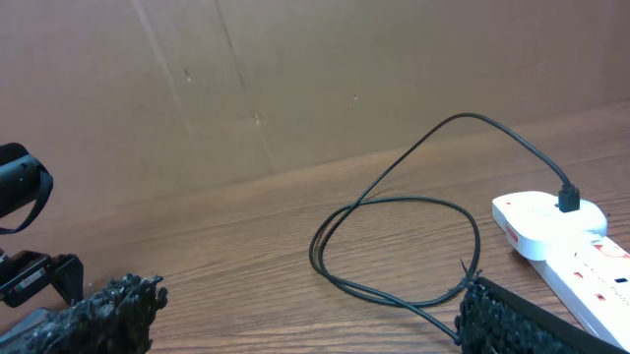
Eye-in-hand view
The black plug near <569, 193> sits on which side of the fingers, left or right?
Right.
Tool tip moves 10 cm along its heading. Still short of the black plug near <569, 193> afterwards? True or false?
True.
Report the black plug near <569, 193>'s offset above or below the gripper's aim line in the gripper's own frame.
Down by 5.1 cm.
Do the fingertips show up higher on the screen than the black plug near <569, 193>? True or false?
False.
